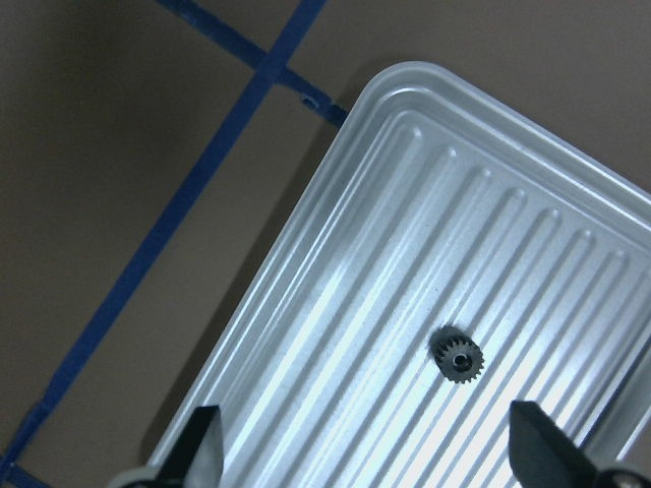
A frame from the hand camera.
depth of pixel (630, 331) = 0.235 meters
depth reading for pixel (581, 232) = 0.230 meters
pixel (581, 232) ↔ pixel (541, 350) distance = 0.061 meters
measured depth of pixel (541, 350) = 0.235 meters
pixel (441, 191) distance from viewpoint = 0.227 meters
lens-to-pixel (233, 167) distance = 0.226 meters
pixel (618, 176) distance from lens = 0.220 meters
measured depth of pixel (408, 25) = 0.222 meters
